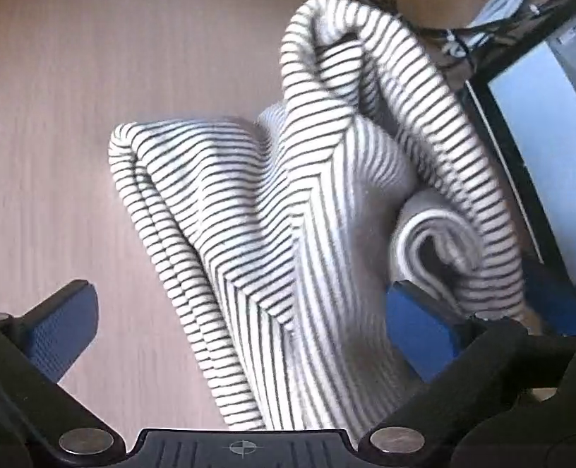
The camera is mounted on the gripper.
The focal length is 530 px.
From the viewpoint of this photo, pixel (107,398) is 175 millimeters away.
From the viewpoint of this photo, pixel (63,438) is 63 millimeters away.
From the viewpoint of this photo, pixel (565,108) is 444 millimeters away.
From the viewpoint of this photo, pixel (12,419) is 66 millimeters away.
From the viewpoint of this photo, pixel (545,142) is 456 millimeters away.
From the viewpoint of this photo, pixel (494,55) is 511 millimeters away.
